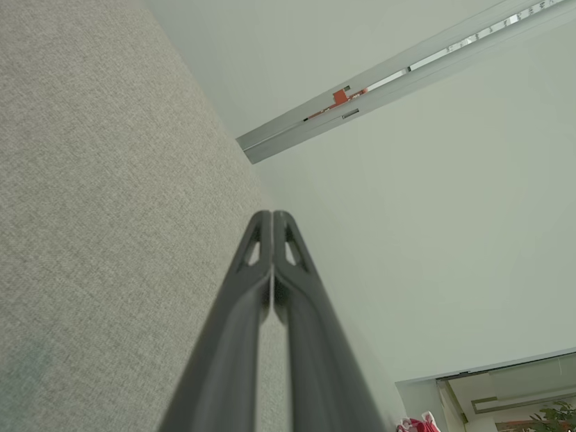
Range to the spot at (146,211)? 0.222 m
Is the spot at (460,173) further away from the camera than the spot at (404,323)? Answer yes or no. no
Farther one, the spot at (424,264) or the spot at (505,20)? the spot at (424,264)
Say the depth of the spot at (497,294). 0.934 m
Estimate the true distance between the spot at (460,173) and the spot at (424,264). 0.262 m
At what distance from the camera does the spot at (92,69) appear? 0.223 m
